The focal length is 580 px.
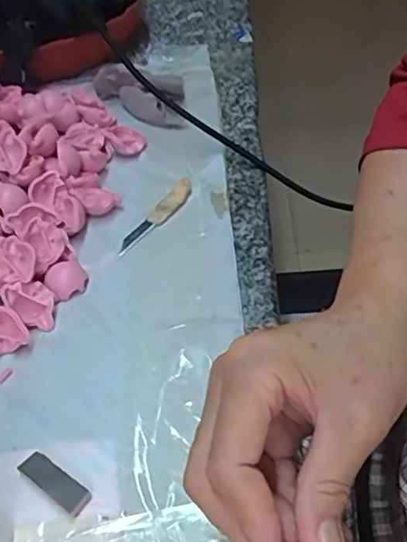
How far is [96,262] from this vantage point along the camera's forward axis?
418mm

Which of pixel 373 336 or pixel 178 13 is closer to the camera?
pixel 373 336

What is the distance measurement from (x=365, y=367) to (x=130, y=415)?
15.3cm

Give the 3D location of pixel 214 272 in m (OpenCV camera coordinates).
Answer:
(0.008, 0.001, 0.404)

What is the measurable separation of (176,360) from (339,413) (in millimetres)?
151

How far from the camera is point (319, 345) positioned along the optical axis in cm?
22.2

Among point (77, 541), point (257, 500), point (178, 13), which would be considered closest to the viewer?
point (257, 500)

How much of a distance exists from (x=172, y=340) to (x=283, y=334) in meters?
0.147

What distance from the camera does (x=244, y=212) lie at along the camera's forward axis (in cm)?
45.6

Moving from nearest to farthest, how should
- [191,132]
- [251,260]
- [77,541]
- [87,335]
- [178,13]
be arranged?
[77,541] < [87,335] < [251,260] < [191,132] < [178,13]

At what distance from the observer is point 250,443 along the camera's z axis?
20.4 cm

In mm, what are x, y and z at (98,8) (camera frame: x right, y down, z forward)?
(-107, -270, 642)

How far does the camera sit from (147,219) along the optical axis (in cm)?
44.6

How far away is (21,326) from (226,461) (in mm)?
204

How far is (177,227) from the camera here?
44.3 centimetres

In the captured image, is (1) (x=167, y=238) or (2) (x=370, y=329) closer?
(2) (x=370, y=329)

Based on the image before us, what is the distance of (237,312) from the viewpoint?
0.375 meters

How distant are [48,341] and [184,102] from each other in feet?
0.970

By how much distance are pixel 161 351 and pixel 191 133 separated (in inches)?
9.77

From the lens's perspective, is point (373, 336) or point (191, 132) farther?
point (191, 132)

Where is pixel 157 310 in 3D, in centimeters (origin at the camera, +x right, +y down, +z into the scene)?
(-3.0, 2.6, 38.1)

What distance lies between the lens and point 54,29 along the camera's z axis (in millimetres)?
703

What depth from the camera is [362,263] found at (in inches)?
10.78
